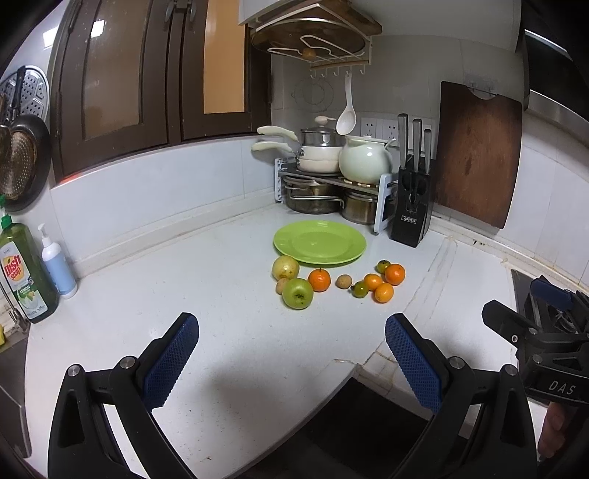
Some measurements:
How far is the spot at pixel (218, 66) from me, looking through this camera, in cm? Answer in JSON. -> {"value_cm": 54.0}
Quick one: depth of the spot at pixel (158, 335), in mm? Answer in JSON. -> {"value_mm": 296}
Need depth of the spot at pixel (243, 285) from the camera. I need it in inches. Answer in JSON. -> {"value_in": 16.4}
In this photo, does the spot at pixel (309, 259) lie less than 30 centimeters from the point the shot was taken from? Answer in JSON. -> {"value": false}
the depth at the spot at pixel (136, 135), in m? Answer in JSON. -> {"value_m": 0.462}
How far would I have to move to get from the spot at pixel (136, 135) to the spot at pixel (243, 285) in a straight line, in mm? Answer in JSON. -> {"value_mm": 519}
